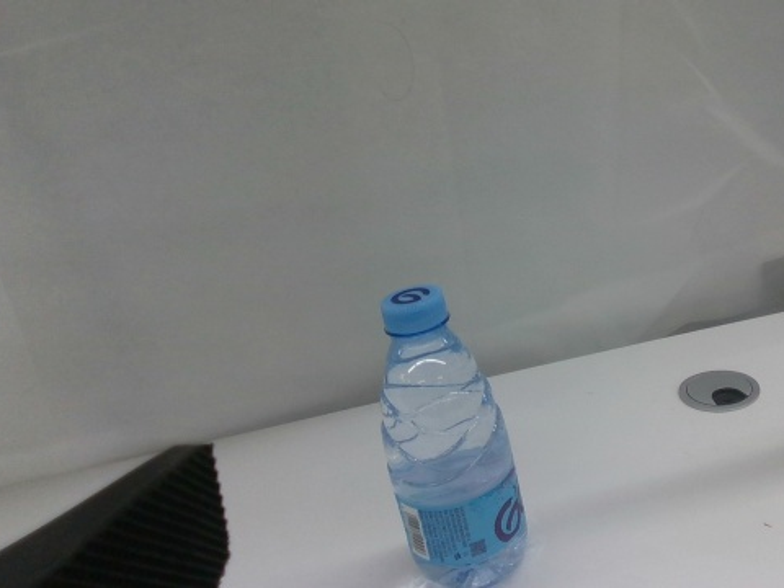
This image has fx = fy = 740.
Could you work out how far sideways the hand must move to line up with the bottle (m)? Format: JSON Count left as positive.
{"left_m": 0.035}
How far should I advance the hand so its fingertips are level with the bottle (m)? Format: JSON
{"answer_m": 0.224}
